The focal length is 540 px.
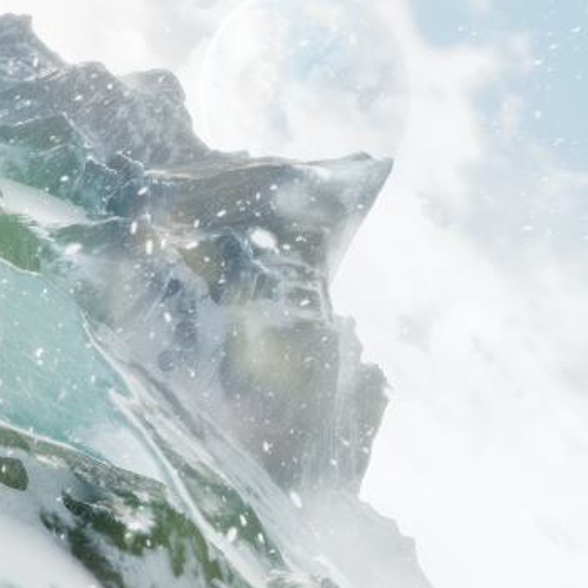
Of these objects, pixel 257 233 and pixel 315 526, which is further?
pixel 257 233

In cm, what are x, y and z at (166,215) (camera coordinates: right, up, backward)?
(-1192, 721, -4830)

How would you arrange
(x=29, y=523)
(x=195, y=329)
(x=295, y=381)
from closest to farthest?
(x=29, y=523), (x=195, y=329), (x=295, y=381)

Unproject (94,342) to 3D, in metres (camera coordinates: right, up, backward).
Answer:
(-8.14, -1.96, -20.61)

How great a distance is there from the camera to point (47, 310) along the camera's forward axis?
19540mm

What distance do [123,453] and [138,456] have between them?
3.42ft

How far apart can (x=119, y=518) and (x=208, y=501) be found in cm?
721

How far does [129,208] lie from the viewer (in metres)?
44.1

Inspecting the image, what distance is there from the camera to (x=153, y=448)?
594 inches

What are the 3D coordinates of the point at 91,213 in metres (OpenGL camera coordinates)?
(-15.23, 6.02, -38.27)

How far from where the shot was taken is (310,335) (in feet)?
127

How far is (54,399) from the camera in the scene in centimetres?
1171

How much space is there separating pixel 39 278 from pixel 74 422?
523 inches

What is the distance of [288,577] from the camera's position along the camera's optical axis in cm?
1335

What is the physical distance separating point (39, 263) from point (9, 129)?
63.6ft

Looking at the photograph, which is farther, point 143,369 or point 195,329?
point 195,329

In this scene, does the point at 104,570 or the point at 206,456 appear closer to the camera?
the point at 104,570

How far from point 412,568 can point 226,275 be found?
997 inches

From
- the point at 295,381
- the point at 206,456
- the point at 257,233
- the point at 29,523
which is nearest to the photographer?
the point at 29,523

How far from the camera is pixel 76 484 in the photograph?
24.6 ft

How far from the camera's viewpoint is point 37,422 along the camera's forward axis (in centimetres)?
965

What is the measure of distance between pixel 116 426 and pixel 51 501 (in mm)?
7684

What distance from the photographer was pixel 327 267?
5472 cm
